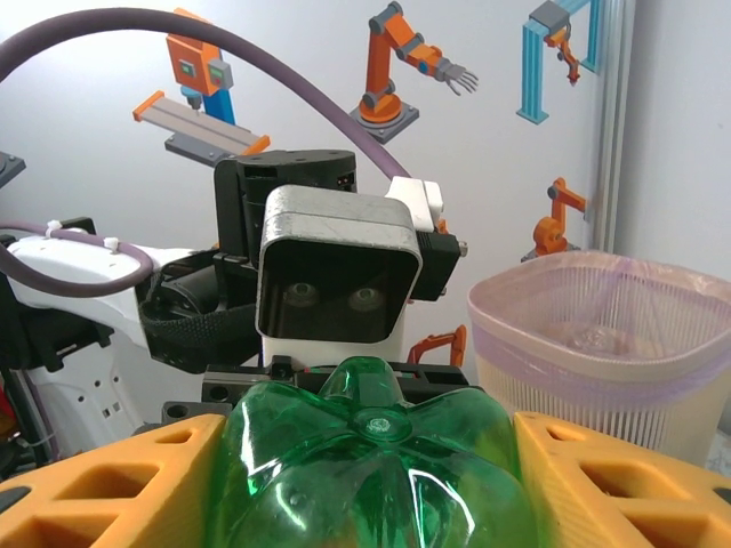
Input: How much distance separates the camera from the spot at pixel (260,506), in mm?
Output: 67 millimetres
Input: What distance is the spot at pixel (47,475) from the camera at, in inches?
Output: 2.6 inches
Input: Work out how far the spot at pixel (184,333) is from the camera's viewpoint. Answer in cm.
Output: 24.4 centimetres
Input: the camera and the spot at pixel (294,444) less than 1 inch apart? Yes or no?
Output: no
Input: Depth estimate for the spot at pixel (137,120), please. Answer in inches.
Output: 25.0 inches
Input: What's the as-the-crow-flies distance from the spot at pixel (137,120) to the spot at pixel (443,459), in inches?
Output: 27.6 inches
